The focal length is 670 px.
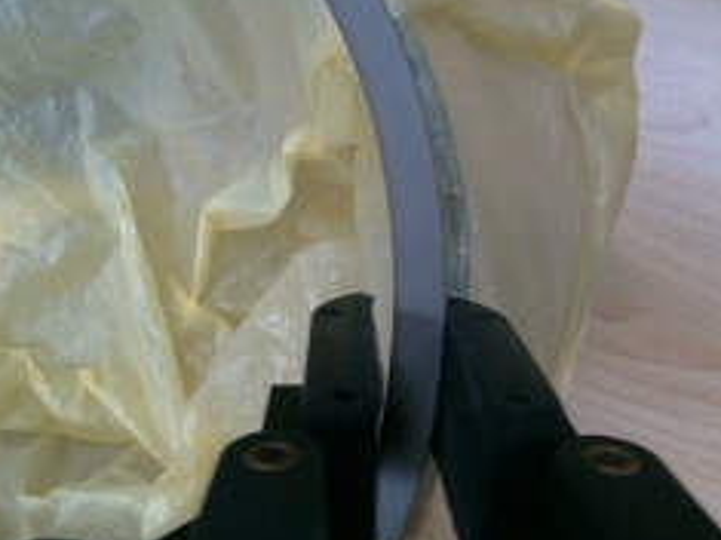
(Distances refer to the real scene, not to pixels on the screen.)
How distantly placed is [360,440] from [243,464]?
1.4 cm

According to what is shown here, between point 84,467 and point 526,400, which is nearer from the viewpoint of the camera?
point 526,400

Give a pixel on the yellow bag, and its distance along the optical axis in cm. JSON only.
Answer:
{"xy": [50, 274], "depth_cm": 21.5}

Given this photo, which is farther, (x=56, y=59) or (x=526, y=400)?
(x=56, y=59)

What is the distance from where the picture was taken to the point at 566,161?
0.586ft

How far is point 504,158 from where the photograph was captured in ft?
0.48

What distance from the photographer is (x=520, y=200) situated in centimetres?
15.5

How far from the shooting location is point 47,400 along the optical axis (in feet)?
0.70

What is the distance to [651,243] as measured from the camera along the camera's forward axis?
1.100 feet

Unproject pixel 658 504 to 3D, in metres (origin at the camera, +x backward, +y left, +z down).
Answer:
(-0.062, -0.028, 0.022)

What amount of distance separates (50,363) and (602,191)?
0.18m

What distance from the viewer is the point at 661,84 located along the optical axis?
341mm

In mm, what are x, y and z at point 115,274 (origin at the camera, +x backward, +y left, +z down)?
(-215, 80, 2)

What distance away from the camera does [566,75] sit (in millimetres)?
183

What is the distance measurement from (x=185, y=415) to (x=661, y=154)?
26.6 centimetres

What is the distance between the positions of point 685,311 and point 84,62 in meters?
0.28

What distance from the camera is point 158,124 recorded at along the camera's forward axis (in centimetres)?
20.9

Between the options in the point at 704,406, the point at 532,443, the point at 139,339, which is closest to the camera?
the point at 532,443
